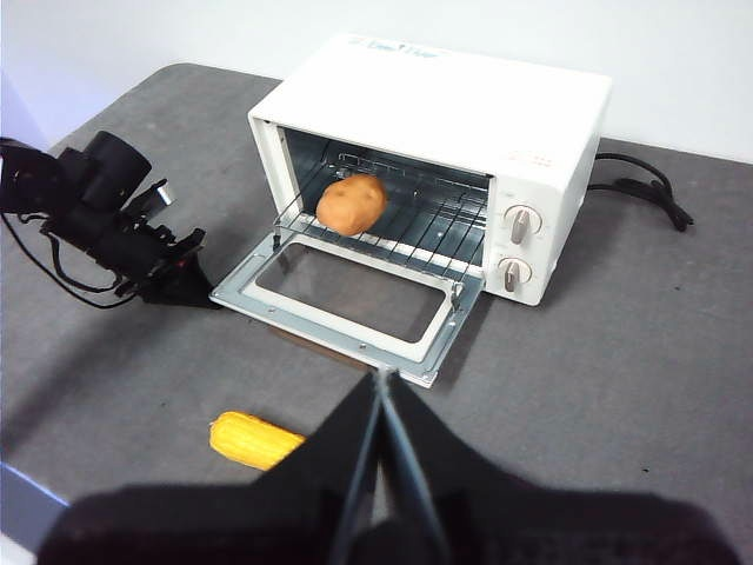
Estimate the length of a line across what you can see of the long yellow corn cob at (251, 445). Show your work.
True size ~ 4.5 cm
Edges: (244, 464), (262, 420)
Apparent size = sqrt((262 - 244)**2 + (464 - 420)**2) = 48 px
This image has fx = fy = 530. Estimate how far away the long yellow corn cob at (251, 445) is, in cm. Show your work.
Depth = focal length * true size / apparent size = 530 * 4.5 / 48 = 49.7 cm
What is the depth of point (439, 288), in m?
0.63
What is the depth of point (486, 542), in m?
0.05
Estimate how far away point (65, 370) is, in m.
0.64
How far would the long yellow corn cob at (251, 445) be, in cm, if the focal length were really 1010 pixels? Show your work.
Depth = focal length * true size / apparent size = 1010 * 4.5 / 48 = 94.7 cm
